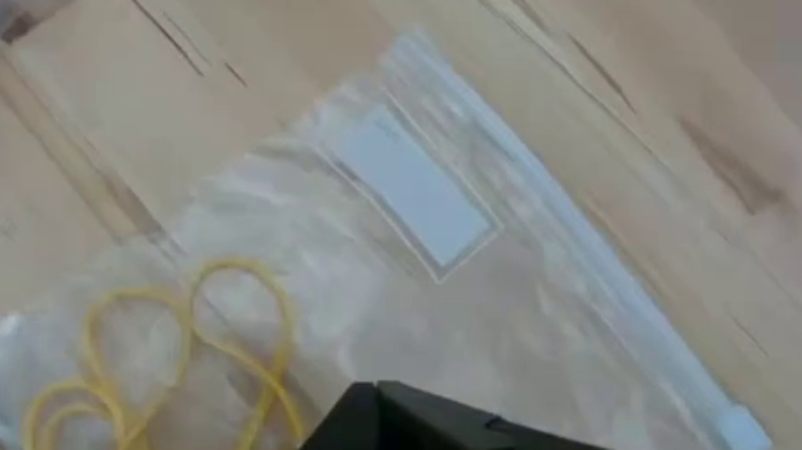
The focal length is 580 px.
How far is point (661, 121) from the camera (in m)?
0.177
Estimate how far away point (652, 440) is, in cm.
16.2
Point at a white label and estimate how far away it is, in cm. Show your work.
Position in the image: (379, 151)
Edge pixels: (354, 125), (470, 250)
Span in pixels = √((470 − 354)² + (250 − 125)²) = 171 px
Real span ≈ 4.7 cm
Distance = focal length × real span / span in pixels = 580 × 4.7 / 171 = 15.9 cm
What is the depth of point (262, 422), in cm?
14.7
